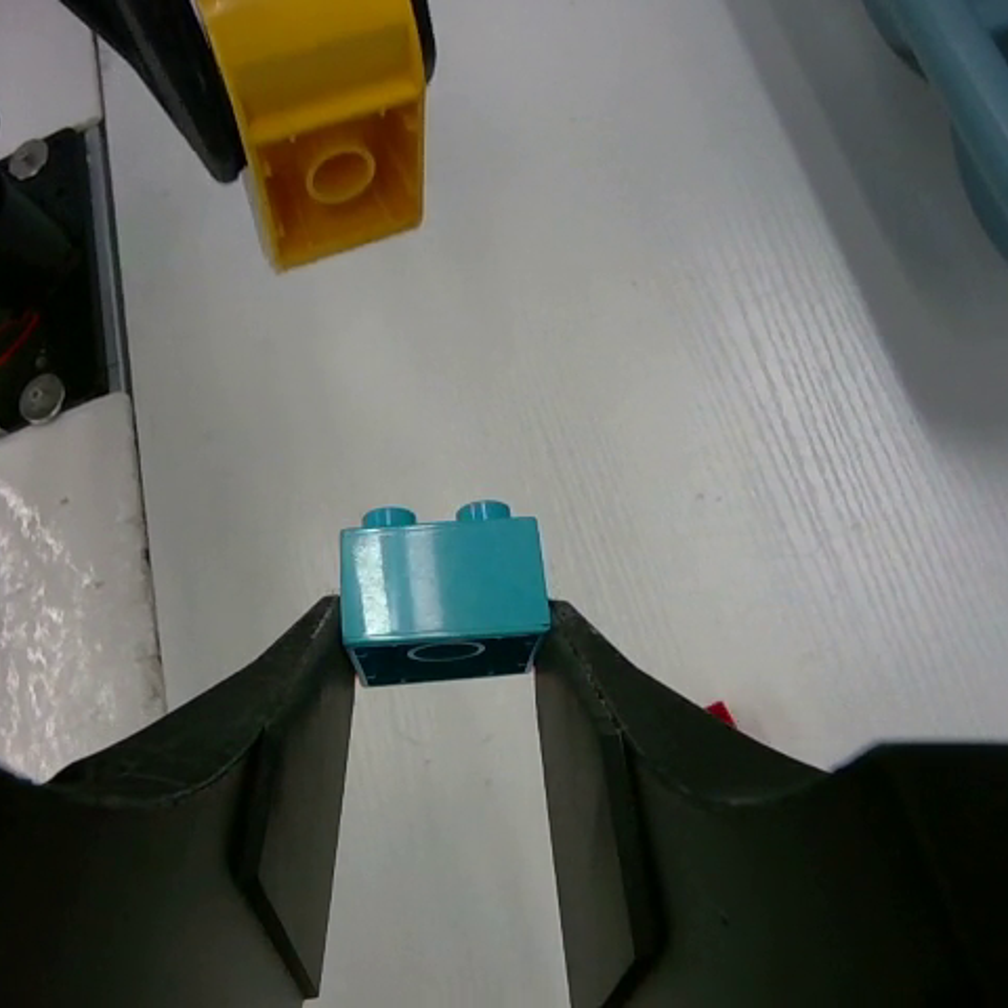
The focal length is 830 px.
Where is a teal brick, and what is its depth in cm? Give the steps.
Pixel: (442, 595)
Endpoints: (341, 599), (544, 584)
Apparent size = √((544 - 341)² + (599 - 584)²) = 204 px
Actual size ≈ 3.2 cm
Distance from the camera = focal length · actual size / apparent size = 830 · 3.2 / 204 = 13.0 cm
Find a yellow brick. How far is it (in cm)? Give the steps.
Pixel: (313, 116)
Endpoints: (241, 135), (425, 84)
Apparent size = √((425 - 241)² + (135 - 84)²) = 191 px
Actual size ≈ 3.2 cm
Distance from the camera = focal length · actual size / apparent size = 830 · 3.2 / 191 = 13.9 cm
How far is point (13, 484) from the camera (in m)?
0.46
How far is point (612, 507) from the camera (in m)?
0.35
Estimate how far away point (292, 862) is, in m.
0.09
